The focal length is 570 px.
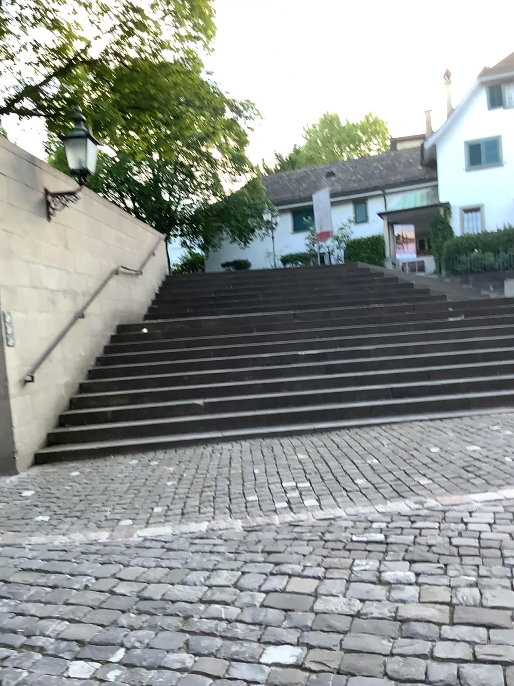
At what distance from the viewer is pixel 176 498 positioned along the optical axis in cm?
437

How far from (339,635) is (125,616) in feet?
3.29

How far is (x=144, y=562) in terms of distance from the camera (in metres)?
3.24

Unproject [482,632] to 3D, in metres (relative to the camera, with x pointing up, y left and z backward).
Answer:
(-1.17, -0.89, -2.25)

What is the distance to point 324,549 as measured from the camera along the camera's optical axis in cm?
320

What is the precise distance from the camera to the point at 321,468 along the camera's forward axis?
478 cm

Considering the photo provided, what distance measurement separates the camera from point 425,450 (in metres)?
4.98

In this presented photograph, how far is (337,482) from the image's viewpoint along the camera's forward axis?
441 cm

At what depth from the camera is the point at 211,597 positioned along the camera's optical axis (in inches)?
108

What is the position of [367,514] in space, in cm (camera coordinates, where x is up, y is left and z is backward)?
(-116, -72, -370)

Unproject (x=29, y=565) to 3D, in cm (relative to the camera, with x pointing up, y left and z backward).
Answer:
(-133, 132, -332)

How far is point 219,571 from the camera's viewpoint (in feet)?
10.00

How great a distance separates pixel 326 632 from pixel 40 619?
135cm

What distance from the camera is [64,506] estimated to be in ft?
14.4
